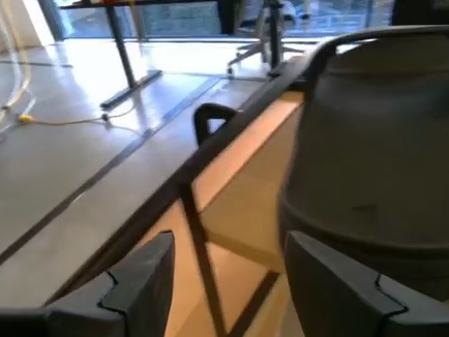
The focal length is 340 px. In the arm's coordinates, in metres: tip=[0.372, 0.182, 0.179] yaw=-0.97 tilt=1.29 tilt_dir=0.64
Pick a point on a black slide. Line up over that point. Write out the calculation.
Black slide: at (383, 194)
Where the gripper would land: (230, 272)
Offset right in the picture ≈ 0.062 m
Offset up in the picture ≈ 0.024 m
Picture right, in the arm's axes = (cos(yaw), sin(yaw)) = (cos(-0.97), sin(-0.97)) = (0.565, -0.825)
Picture up, in the arm's axes = (-sin(yaw), cos(yaw)) = (0.825, 0.565)
Move = offset right × picture right + offset up × picture up = 0.062 × (0.565, -0.825) + 0.024 × (0.825, 0.565) = (0.055, -0.038) m
New position = tip + move = (0.372, 0.182) + (0.055, -0.038) = (0.427, 0.144) m
Distance to move = √(0.055² + (-0.038)²) = 0.067 m
Already lined up (within 0.02 m)? 0.067 ≥ 0.02, so no
